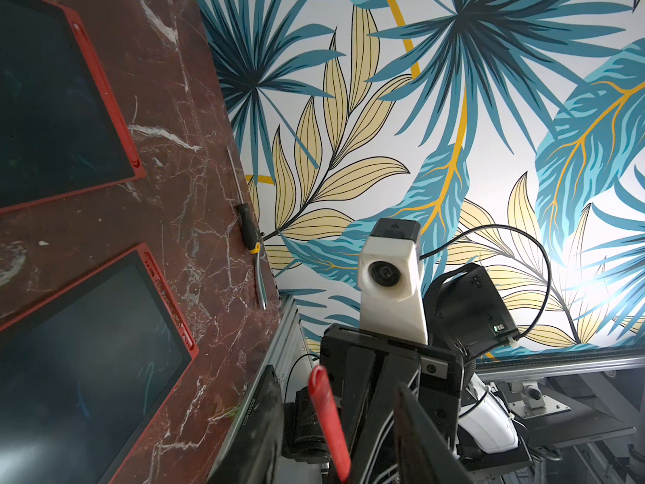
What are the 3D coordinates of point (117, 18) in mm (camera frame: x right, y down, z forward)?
(-227, -233, 314)

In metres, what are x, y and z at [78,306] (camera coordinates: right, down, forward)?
(-0.195, 0.048, 0.228)

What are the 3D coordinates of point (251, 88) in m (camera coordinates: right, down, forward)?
(-0.146, -0.299, 0.573)

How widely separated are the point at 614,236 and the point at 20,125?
0.923 metres

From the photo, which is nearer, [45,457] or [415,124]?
[45,457]

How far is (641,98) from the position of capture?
1.535 ft

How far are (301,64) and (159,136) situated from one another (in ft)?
1.081

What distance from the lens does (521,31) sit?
0.471 meters

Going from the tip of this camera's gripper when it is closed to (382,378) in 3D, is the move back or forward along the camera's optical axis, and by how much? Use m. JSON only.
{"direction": "forward", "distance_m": 0.067}

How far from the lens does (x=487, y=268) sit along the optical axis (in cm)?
62.1

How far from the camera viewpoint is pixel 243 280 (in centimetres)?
49.0

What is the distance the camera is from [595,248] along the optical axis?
22.22 inches

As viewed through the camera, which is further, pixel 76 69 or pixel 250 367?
pixel 250 367

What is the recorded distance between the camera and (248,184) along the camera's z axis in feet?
2.108

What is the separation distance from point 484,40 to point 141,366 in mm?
696

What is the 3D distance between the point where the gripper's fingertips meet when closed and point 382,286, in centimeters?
8.1

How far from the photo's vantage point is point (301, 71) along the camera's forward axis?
1.798 feet

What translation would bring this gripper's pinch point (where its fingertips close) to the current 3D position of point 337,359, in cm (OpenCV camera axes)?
(0.6, 2.9, 9.9)

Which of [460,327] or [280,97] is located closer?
[460,327]

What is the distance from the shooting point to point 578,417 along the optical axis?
576 mm

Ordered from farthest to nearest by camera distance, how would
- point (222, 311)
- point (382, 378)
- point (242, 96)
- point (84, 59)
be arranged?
point (242, 96) → point (222, 311) → point (84, 59) → point (382, 378)

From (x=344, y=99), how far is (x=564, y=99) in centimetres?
42.1

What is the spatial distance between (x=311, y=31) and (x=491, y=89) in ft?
1.189

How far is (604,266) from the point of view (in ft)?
1.886

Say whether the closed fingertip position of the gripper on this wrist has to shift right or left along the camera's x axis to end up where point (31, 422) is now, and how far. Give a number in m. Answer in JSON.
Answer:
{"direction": "left", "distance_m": 0.198}

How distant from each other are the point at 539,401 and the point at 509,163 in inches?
22.60

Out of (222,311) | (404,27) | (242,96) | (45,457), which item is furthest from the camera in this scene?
(242,96)
